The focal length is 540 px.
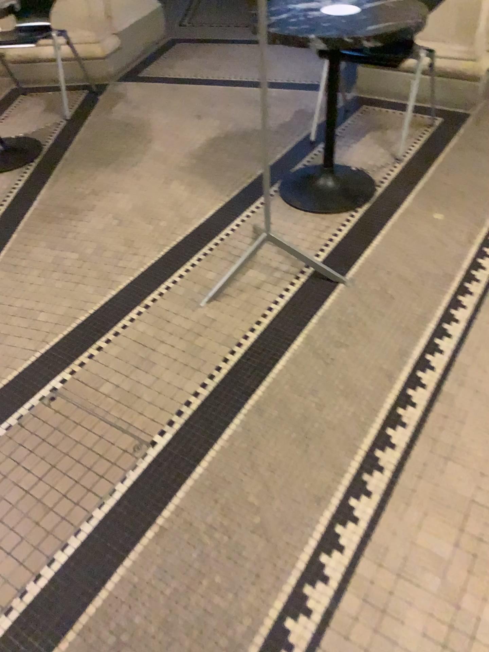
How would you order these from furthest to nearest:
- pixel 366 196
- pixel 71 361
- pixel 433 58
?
pixel 433 58 → pixel 366 196 → pixel 71 361

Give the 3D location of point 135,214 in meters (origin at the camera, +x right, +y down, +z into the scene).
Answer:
(-0.48, -0.47, 2.40)

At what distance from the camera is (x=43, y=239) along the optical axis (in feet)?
7.56

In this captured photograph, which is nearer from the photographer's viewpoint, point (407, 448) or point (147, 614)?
point (147, 614)

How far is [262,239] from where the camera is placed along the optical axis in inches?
84.8

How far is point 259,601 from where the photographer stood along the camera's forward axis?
45.9 inches

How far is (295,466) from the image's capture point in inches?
55.5

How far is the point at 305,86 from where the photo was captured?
136 inches

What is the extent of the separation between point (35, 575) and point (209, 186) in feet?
6.00

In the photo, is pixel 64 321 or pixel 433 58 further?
pixel 433 58

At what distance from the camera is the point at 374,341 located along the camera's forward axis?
173cm

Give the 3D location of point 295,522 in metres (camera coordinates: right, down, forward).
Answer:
(0.13, 0.49, 1.29)

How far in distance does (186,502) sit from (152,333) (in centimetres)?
65

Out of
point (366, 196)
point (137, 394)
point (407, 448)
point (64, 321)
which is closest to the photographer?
point (407, 448)

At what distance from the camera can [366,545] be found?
4.06ft

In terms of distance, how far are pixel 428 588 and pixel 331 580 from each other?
0.68 ft

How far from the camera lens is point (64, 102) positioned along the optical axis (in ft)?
11.7

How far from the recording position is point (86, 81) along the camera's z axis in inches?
146

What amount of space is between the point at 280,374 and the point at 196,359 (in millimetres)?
276

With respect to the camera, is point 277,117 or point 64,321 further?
point 277,117

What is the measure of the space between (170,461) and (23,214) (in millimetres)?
1575

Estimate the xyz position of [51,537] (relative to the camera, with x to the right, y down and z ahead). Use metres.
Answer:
(-0.46, 0.53, 1.30)

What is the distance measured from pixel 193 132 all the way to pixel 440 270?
67.0 inches
